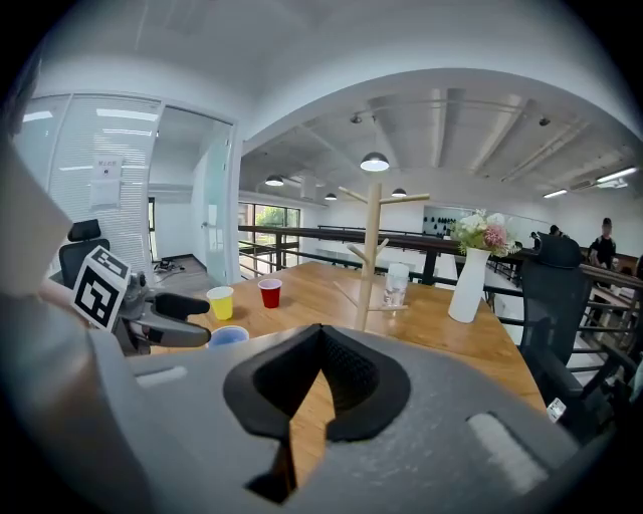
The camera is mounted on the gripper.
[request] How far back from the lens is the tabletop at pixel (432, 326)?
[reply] 0.36 m
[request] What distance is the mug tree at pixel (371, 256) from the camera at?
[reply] 0.23 m
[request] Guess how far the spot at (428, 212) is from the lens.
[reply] 5.24 m
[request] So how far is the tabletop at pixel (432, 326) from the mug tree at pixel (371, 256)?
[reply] 0.34 m
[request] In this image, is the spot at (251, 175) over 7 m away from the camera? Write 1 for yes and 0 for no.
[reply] 0
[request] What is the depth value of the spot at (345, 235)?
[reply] 1.06 m
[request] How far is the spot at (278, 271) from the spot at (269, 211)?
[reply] 5.19 m
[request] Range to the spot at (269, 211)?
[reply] 5.40 m
